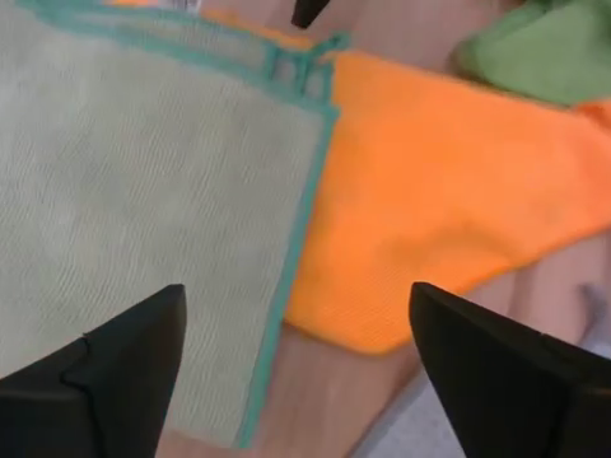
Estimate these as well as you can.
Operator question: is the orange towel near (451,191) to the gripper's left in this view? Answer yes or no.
No.
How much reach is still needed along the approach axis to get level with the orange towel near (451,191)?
Around 0.113 metres.
